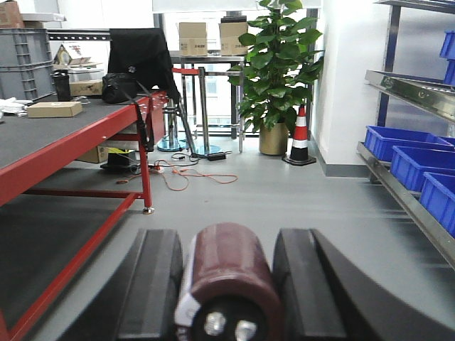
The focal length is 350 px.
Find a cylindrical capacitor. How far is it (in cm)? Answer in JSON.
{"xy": [231, 277], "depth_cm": 8.4}
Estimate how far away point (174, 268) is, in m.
0.094
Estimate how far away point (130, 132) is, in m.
2.256
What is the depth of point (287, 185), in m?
2.730
